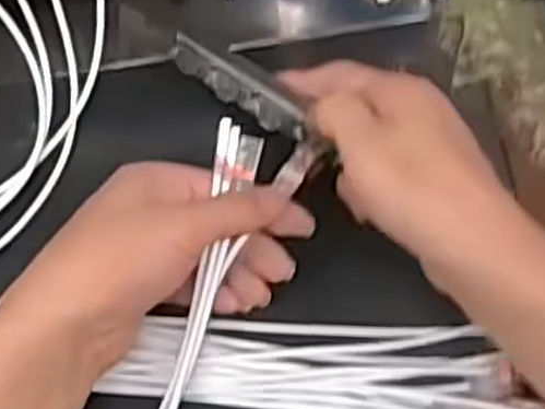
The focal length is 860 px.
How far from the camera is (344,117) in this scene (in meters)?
0.401

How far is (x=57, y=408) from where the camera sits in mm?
356

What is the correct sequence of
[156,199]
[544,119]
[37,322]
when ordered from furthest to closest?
[544,119] > [156,199] > [37,322]

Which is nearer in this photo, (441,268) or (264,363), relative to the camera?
(441,268)

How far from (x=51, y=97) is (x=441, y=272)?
23.0cm

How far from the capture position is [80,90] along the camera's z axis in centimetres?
47.2

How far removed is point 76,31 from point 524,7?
0.251m

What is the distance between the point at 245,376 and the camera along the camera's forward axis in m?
0.412

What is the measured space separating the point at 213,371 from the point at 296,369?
0.132 feet

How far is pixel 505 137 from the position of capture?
0.468m

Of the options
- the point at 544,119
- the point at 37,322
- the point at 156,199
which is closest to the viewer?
the point at 37,322

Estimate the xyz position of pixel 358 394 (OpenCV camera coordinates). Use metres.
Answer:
(0.042, 0.091, 0.412)

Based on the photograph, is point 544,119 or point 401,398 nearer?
point 401,398

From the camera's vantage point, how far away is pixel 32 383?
344mm

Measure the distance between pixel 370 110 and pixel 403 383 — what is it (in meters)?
0.132

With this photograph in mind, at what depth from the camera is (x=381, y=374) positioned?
41.4 cm

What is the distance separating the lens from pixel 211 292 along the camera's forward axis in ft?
1.342

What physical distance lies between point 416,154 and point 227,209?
0.294 feet

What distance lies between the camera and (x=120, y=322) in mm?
371

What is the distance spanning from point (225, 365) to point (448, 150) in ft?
0.482

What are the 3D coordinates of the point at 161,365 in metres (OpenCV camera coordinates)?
(-0.055, 0.080, 0.420)

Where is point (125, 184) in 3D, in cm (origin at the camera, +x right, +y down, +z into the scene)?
(-6.7, -0.9, 38.9)

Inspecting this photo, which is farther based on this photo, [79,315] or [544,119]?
[544,119]
